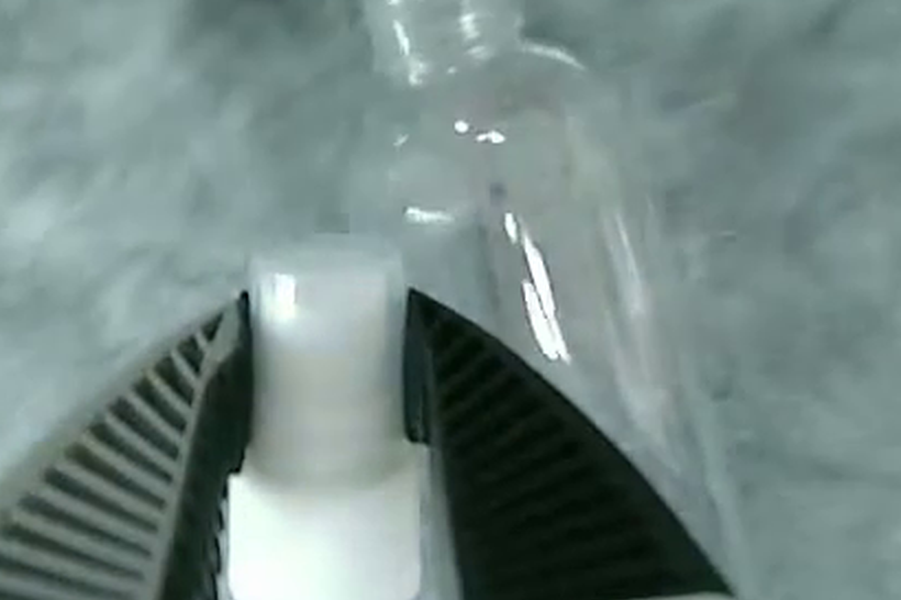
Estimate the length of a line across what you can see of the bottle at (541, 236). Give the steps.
Physical size ≈ 9.2 cm
Endpoints: (363, 14), (719, 458)
Size in the image = √((719 - 363)² + (458 - 14)²) = 569 px
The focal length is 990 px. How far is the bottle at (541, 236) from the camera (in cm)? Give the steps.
Distance = focal length × physical size / size in the image = 990 × 9.2 / 569 = 16.0 cm
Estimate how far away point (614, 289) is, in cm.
15.5
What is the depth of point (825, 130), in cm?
14.5
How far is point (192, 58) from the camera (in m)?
0.145
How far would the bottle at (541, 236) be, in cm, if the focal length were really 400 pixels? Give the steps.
Distance = focal length × physical size / size in the image = 400 × 9.2 / 569 = 6.5 cm
